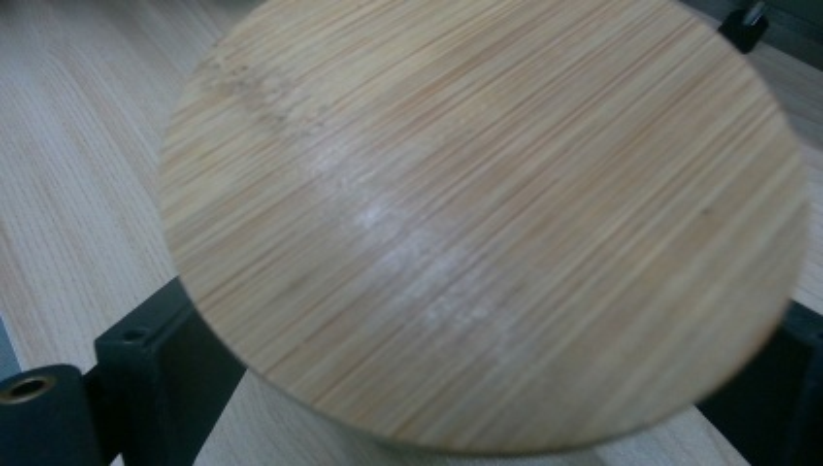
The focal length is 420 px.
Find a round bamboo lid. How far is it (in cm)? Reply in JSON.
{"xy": [486, 212], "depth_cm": 4.1}
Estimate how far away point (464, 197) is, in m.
0.042
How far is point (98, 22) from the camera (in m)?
0.193
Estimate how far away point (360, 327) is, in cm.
3.6
